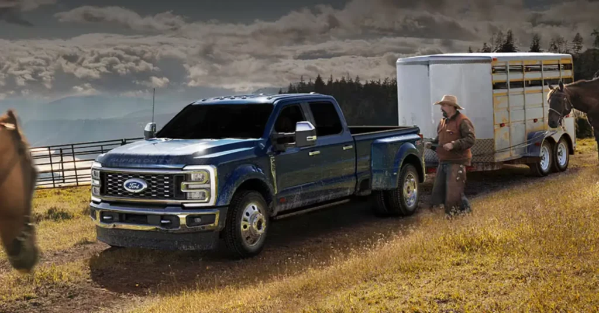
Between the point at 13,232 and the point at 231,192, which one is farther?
the point at 231,192

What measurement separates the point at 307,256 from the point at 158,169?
8.19 ft

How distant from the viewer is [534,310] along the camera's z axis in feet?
18.7

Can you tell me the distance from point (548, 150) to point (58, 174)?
19.9m

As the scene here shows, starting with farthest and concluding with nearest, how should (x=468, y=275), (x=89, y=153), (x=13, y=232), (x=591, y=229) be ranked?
(x=89, y=153), (x=591, y=229), (x=468, y=275), (x=13, y=232)

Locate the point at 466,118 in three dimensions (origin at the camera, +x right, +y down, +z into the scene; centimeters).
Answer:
(280, -64, 1183)

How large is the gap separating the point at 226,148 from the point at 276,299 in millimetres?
3062

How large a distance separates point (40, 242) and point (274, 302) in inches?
259

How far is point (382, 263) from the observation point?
7969 millimetres

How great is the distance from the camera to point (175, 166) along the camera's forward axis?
9148 mm

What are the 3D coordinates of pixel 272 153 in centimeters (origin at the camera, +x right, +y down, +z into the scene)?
(-39, -5, 1020)

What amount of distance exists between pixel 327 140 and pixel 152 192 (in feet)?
10.3

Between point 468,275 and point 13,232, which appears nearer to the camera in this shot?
point 13,232

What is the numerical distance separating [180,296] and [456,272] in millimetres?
3011

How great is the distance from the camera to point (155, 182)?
926cm

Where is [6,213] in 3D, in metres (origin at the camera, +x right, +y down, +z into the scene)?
(-0.91, 0.18, 2.18)

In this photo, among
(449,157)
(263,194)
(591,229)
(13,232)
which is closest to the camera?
(13,232)

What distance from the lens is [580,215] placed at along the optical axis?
9.24 metres

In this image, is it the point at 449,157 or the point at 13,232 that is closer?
the point at 13,232

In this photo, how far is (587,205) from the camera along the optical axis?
1015 cm

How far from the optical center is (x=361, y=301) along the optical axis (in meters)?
6.52

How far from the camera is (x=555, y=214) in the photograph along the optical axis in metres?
9.45

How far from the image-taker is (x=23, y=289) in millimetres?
8625
